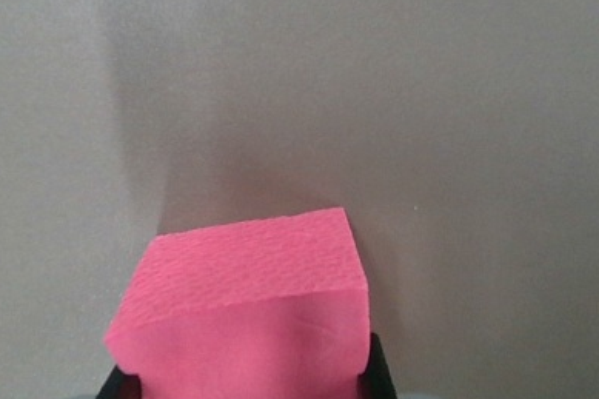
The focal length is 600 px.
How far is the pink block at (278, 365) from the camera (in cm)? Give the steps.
Real span ~ 4.8 cm
Edge pixels: (144, 386), (366, 353)
Span in pixels = sqrt((366 - 144)**2 + (386 - 353)**2) = 224 px
Depth = focal length * real span / span in pixels = 600 * 4.8 / 224 = 12.9 cm
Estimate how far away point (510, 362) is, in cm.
19.6
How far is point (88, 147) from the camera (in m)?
0.181
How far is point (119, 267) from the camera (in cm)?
18.8
